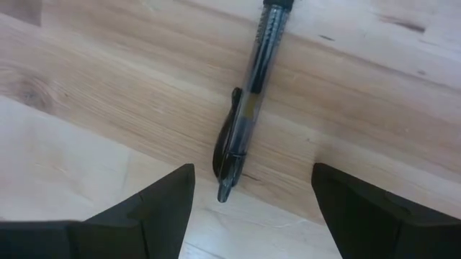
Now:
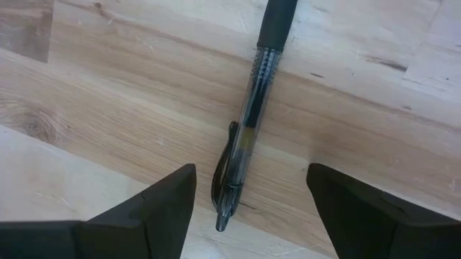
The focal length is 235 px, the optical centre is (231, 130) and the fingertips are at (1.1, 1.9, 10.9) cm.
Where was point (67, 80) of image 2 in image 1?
[62, 45]
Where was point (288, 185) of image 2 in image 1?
[292, 155]
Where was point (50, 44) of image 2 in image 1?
[43, 5]
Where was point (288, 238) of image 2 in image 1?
[290, 210]
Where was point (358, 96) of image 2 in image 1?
[370, 60]
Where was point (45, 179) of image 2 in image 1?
[45, 150]
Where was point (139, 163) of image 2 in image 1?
[138, 133]
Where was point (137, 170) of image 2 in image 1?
[137, 139]
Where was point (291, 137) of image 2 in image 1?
[296, 104]
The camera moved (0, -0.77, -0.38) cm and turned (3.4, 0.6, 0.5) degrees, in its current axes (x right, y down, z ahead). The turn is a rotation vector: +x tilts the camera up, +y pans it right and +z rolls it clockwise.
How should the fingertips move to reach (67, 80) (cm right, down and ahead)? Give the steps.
Match in image 1: (62, 45)
Lens distortion: small
With the camera's turn undone = (62, 45) rotated by (-3.4, -0.6, -0.5) degrees = (61, 61)
Disparity in y = 61 − 80 = -19 px
Pixels from centre = 61 − 130 = -69 px
Depth = (focal length × move down − pixels from centre × move ahead) / disparity = (235 × (-0.77) − (-69) × (-0.38)) / (-19) = (-180.95 − 26.22) / (-19) = -207.17 / (-19) = 10.9 cm
Right of the camera = (x − centre x) × depth / focal length = (67 − 231) × 10.9 / 235 = -7.6 cm
Down from the camera = (y − centre y) × depth / focal length = (80 − 130) × 10.9 / 235 = -2.3 cm
Offset = (right, down, depth) − fingertips = (-7.6, -2.3, 10.9) − (1.1, 1.9, 10.9) = (-8.7, -4.2, 0.0) cm
Would the fingertips close on that exact spot? no
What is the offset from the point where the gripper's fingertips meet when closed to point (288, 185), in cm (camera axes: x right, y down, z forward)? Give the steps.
Match in image 1: (292, 155)
Lens distortion: small
With the camera's turn undone = (292, 155) rotated by (-3.4, -0.6, -0.5) degrees = (290, 169)
Disparity in y = 169 − 185 = -16 px
Pixels from centre = 169 − 130 = 39 px
Depth = (focal length × move down − pixels from centre × move ahead) / disparity = (235 × (-0.77) − 39 × (-0.38)) / (-16) = (-180.95 − (-14.82)) / (-16) = -166.13 / (-16) = 10.4 cm
Right of the camera = (x − centre x) × depth / focal length = (288 − 231) × 10.4 / 235 = 2.5 cm
Down from the camera = (y − centre y) × depth / focal length = (185 − 130) × 10.4 / 235 = 2.4 cm
Offset = (right, down, depth) − fingertips = (2.5, 2.4, 10.4) − (1.1, 1.9, 10.9) = (1.4, 0.5, -0.5) cm
Would the fingertips close on that exact spot? yes
